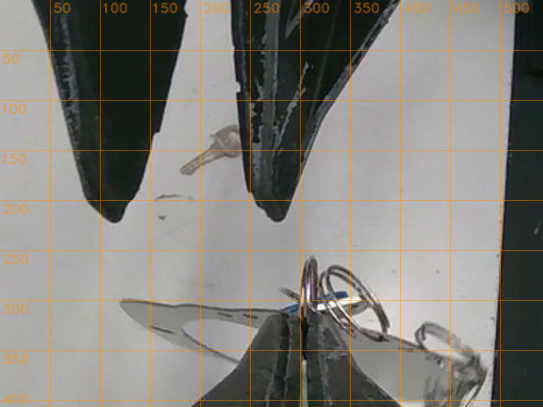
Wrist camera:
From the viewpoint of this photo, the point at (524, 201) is 43.4 centimetres away.
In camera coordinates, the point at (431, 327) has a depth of 39.5 centimetres.
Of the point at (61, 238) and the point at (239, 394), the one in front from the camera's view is the point at (239, 394).
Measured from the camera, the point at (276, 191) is 12.7 centimetres away.
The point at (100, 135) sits 13.3 centimetres from the camera.
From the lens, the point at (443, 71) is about 47.3 centimetres away.
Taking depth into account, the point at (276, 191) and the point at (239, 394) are 4.4 centimetres apart.
